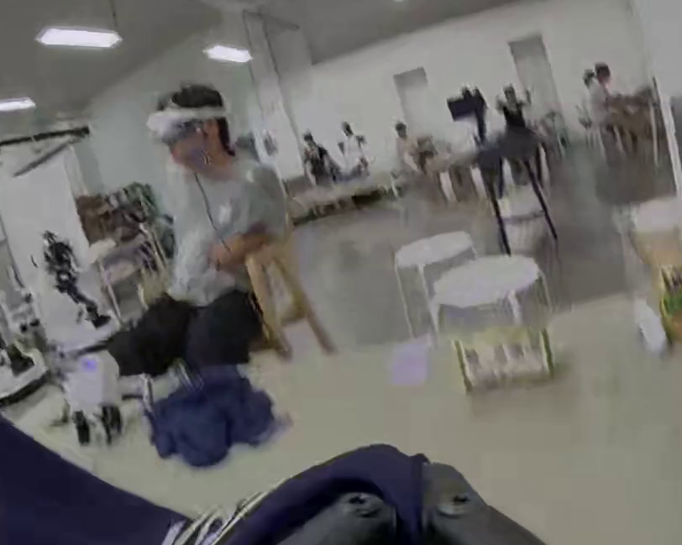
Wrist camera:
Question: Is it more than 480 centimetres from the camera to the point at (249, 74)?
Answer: Yes.

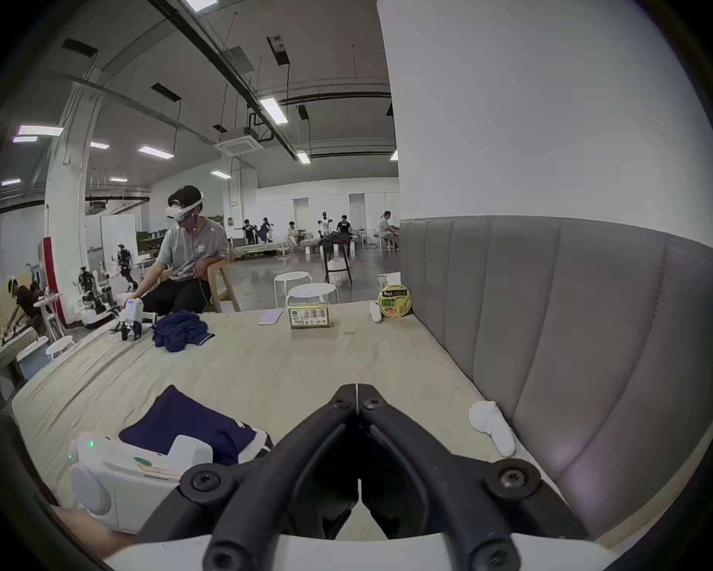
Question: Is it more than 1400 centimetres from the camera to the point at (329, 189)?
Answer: No.

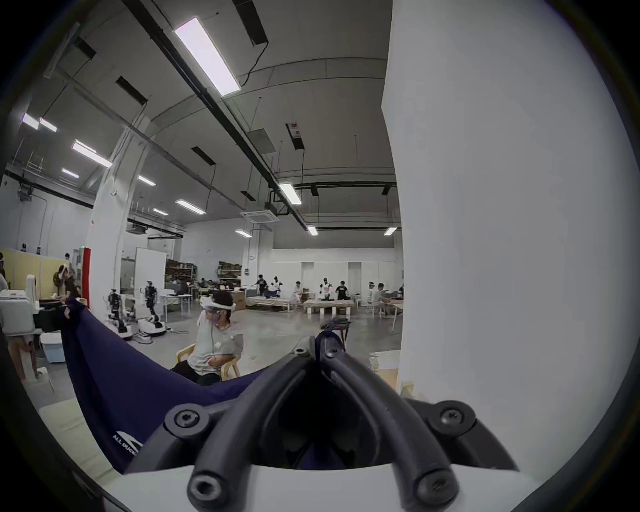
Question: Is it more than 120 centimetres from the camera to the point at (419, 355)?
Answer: No.

